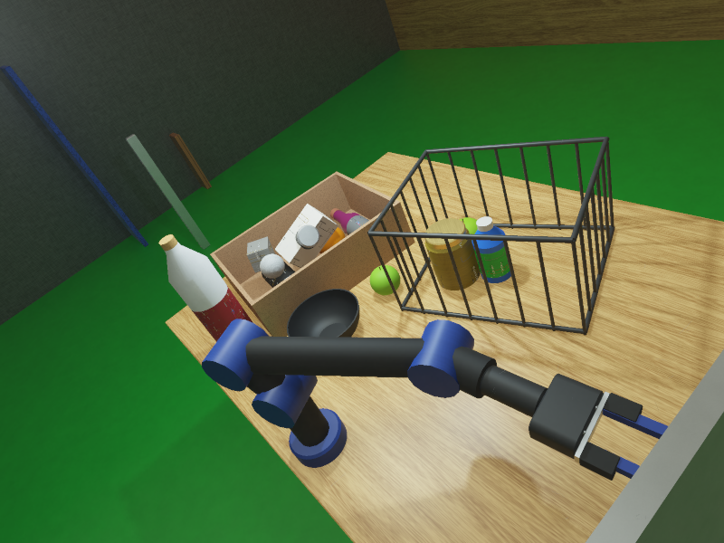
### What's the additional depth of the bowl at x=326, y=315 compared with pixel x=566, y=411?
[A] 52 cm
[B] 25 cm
A

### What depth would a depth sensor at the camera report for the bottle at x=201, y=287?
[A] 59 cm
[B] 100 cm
B

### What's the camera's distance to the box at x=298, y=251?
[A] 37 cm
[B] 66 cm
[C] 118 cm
C

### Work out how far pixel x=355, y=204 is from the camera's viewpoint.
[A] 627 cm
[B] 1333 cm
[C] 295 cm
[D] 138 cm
D

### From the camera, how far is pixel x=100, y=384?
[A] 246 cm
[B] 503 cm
A

